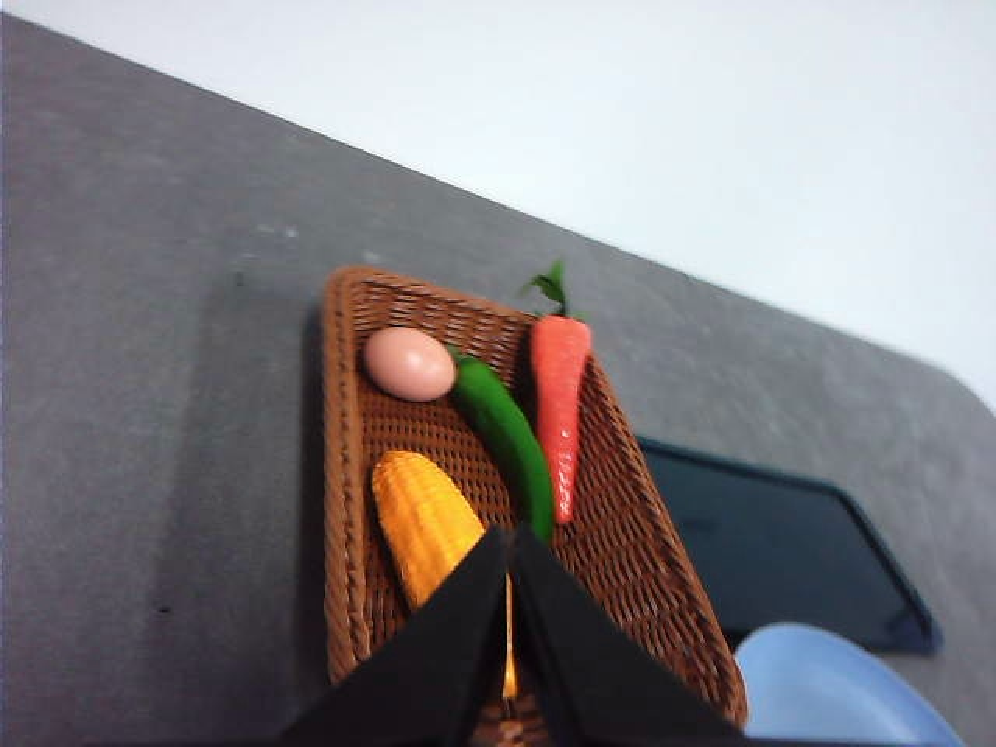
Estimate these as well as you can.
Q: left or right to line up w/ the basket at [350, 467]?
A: left
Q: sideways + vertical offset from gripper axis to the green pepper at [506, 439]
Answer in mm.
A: left: 3 millimeters / down: 118 millimeters
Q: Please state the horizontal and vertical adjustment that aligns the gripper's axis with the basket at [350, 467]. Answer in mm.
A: left: 73 millimeters / down: 80 millimeters
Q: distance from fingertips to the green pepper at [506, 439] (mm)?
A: 309 millimeters
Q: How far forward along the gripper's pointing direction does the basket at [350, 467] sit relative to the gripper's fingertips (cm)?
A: 17.9 centimeters
